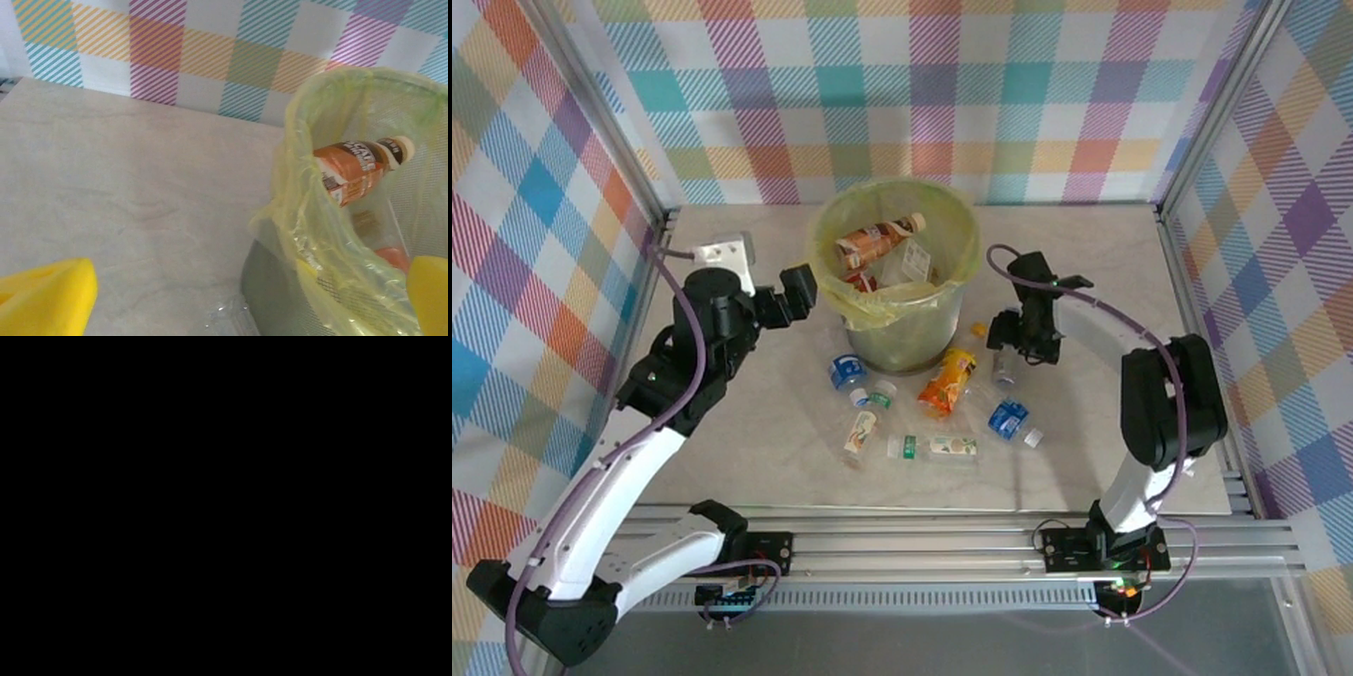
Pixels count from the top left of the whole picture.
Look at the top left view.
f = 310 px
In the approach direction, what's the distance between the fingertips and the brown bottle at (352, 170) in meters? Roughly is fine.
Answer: Around 0.17 metres.
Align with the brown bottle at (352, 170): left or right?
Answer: Right.
